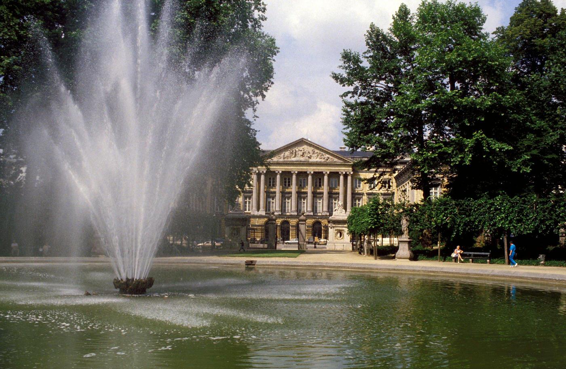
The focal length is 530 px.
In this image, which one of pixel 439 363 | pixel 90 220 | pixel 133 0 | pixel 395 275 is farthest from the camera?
pixel 90 220

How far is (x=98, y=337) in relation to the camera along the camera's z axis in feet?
30.4

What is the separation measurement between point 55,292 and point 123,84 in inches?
335

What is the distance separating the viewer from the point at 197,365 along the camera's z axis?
757cm

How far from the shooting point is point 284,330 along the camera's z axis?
1020cm

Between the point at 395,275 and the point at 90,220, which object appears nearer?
the point at 395,275

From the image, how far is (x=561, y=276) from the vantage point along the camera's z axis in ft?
67.7

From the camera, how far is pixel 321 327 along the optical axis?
1062 cm

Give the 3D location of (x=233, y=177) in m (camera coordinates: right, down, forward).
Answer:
(-3.82, -0.58, 41.25)

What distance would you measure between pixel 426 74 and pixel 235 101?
12.5 meters

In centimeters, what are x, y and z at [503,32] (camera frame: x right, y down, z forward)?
(1616, -1120, 3925)

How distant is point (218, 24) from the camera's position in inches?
1309

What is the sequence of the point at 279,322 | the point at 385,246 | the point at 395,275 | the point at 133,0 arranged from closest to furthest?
the point at 279,322
the point at 395,275
the point at 133,0
the point at 385,246

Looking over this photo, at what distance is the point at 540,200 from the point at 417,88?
32.7 feet

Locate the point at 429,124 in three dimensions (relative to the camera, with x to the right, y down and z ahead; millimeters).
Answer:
(9499, -3902, 34750)

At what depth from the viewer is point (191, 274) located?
22.1m

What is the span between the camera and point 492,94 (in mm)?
30953

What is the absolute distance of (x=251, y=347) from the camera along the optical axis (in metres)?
8.75

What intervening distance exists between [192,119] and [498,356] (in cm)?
1529

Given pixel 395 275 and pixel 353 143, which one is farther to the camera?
pixel 353 143

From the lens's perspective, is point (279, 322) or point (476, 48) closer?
point (279, 322)

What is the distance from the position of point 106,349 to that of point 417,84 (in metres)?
28.8

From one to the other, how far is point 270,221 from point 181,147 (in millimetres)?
30951
